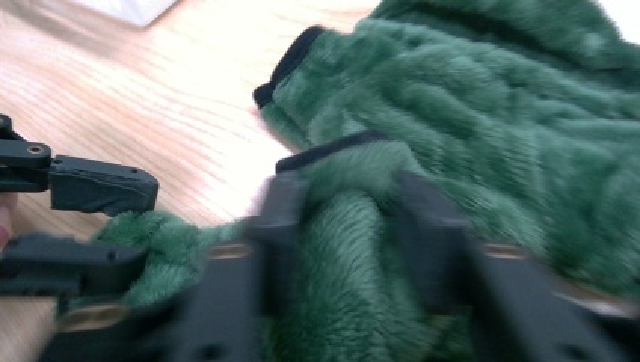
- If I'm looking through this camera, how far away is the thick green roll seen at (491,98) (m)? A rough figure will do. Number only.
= 0.12
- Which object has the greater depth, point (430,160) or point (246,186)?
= point (246,186)
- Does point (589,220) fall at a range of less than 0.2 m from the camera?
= yes
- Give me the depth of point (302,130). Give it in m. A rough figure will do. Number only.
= 0.17
